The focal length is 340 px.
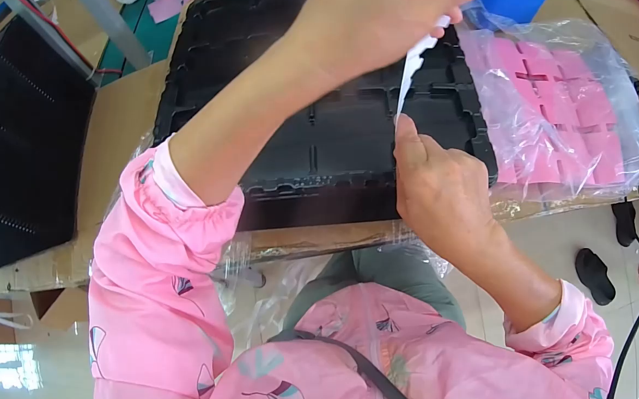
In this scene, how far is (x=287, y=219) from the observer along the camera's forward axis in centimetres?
43.8

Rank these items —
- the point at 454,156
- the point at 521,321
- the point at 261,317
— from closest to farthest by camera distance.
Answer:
the point at 454,156 → the point at 521,321 → the point at 261,317

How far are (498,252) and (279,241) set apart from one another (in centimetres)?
28.2

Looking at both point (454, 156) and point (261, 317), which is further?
point (261, 317)

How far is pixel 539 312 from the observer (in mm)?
233

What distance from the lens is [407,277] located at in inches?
21.70

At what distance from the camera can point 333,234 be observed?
432mm

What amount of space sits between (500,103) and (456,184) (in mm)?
266

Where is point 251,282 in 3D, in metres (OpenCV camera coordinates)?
(-0.245, 0.289, 1.143)

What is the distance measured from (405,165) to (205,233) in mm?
144

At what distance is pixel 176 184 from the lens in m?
0.179

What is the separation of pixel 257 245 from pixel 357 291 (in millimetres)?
159

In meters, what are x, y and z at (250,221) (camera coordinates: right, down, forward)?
(-0.094, 0.029, 0.444)

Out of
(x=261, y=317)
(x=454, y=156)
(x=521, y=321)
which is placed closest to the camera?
(x=454, y=156)

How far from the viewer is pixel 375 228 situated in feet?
1.404

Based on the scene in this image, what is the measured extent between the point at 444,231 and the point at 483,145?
144 millimetres

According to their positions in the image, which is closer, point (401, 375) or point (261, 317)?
point (401, 375)

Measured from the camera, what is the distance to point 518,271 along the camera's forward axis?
0.224m

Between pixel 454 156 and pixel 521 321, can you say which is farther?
pixel 521 321

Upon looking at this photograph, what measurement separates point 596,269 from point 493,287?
1.228 m

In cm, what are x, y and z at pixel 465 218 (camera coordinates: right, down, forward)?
(10.2, 1.2, 21.8)

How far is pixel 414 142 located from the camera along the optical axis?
0.770 ft

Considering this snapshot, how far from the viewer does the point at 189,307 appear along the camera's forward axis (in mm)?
222
